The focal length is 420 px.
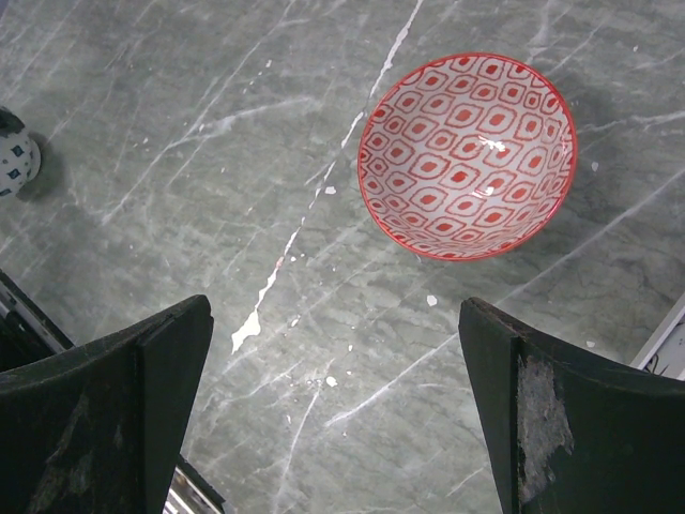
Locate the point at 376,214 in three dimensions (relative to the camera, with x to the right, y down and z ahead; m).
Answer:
(0.015, -0.023, 0.245)

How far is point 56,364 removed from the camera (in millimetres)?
82

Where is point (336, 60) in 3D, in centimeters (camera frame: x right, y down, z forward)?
(-1.1, -15.2, 33.0)

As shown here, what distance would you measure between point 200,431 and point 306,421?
0.100 meters

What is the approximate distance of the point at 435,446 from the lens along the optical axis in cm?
27.6

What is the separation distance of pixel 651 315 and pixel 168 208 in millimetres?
374

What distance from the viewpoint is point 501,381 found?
11.2 cm

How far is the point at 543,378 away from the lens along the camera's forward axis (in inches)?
3.52

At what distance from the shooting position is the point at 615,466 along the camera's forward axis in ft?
0.220

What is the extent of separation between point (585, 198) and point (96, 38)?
49.1 centimetres

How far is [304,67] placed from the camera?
1.115ft

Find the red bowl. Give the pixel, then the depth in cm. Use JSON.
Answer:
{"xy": [469, 155], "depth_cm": 27.5}

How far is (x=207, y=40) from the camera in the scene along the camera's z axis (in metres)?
0.382

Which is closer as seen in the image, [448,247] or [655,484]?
[655,484]

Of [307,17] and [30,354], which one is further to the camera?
[30,354]

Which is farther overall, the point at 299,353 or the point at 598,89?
the point at 299,353

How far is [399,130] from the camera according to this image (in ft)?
0.882

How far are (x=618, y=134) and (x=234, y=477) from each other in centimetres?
36.4
